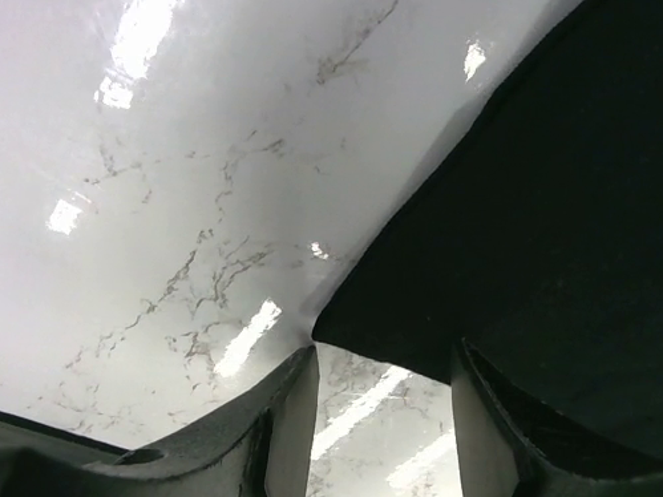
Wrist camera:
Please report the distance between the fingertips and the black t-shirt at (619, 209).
7.4 centimetres

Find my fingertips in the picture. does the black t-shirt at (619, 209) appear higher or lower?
higher

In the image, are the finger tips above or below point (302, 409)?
above

